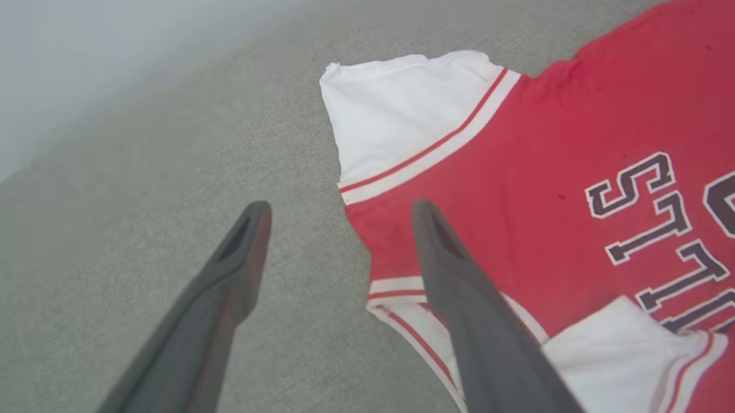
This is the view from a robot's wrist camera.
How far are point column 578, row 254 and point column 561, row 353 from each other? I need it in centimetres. 6.6 cm
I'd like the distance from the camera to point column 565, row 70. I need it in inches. 11.3 in
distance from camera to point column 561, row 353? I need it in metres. 0.217 m
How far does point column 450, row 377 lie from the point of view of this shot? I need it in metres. 0.226 m
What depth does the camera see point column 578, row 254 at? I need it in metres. 0.242 m
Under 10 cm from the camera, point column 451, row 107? Nope
